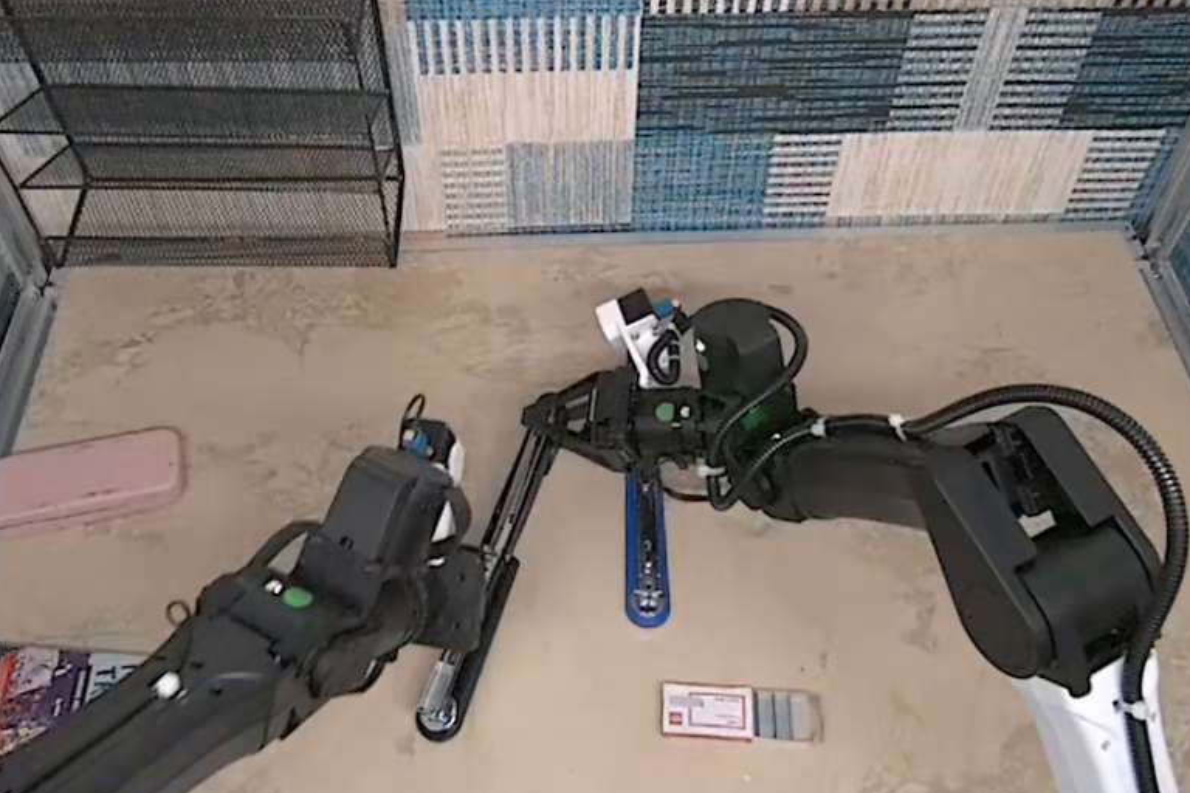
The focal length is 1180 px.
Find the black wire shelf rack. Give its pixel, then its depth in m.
(168, 93), 1.135 m
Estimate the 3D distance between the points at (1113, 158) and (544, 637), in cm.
78.3
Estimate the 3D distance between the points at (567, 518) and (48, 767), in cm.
58.1
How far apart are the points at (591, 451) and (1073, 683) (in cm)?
41.6
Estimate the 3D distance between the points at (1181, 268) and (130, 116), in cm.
110.1
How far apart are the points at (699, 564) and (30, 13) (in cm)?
76.4
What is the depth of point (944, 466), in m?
0.640
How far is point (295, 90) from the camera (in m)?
1.133
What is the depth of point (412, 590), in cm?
73.0
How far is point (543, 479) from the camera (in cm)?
98.0
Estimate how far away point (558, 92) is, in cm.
114.6
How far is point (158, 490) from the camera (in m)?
1.030
